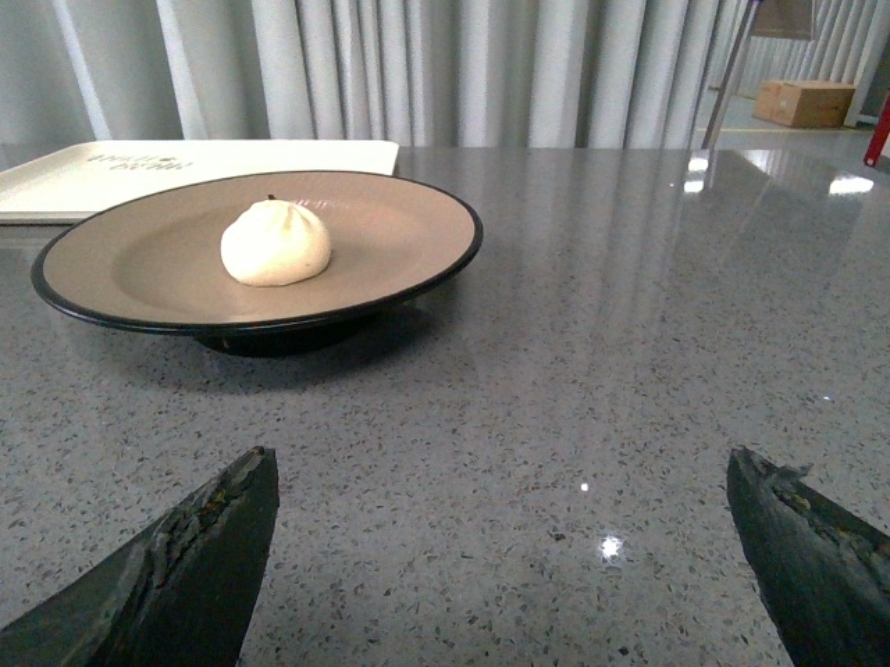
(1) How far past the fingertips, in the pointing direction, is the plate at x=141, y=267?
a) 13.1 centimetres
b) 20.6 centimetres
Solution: b) 20.6 centimetres
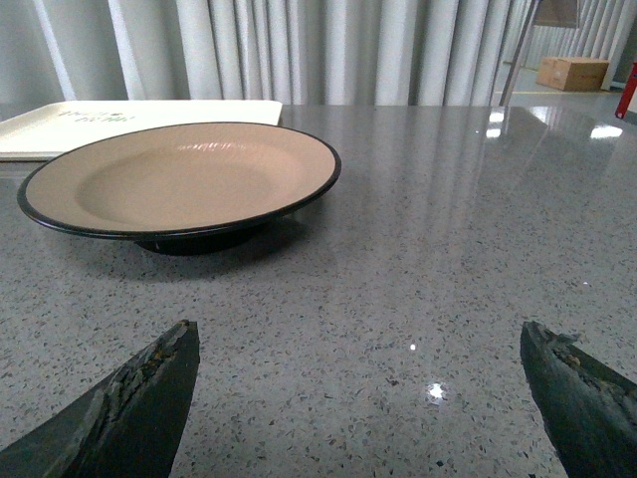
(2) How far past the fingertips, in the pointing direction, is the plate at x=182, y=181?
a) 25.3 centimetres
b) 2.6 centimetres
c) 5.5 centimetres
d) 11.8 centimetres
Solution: a) 25.3 centimetres
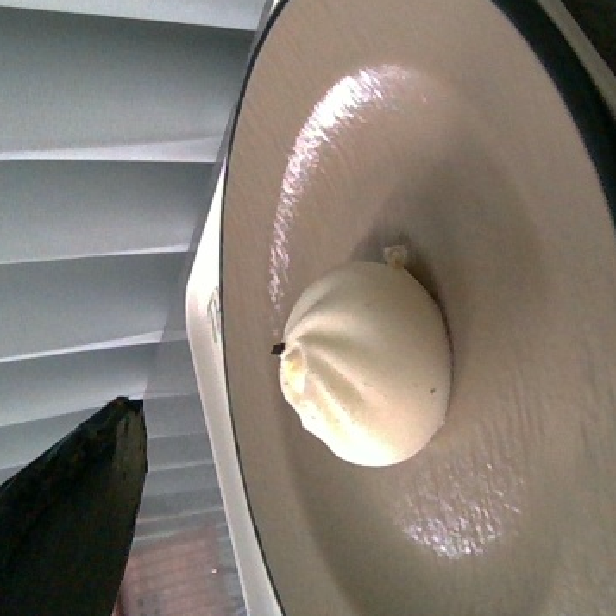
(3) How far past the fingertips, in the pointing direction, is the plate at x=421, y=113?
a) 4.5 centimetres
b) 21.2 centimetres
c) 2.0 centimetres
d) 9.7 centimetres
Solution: d) 9.7 centimetres
